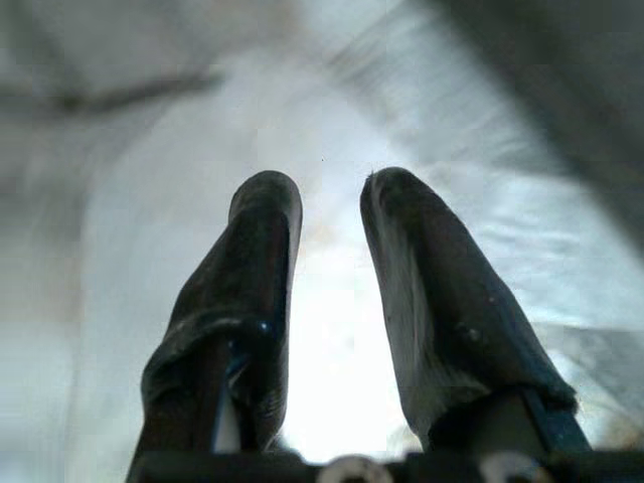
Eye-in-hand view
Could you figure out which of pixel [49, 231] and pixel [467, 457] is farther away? pixel [49, 231]
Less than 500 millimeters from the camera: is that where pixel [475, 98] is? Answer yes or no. no
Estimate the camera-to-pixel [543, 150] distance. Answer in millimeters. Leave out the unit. 842
